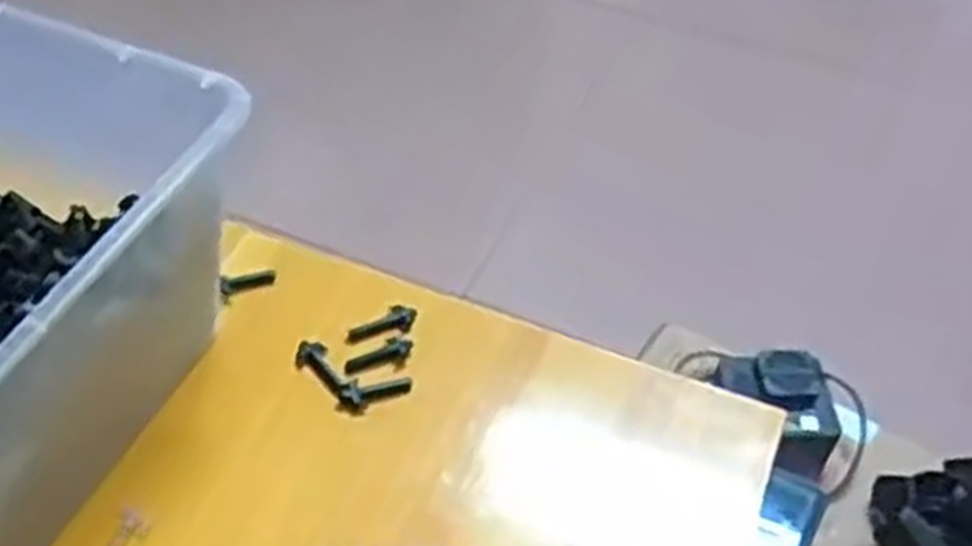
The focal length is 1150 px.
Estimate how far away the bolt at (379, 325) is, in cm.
59.5
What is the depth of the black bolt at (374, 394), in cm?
56.4
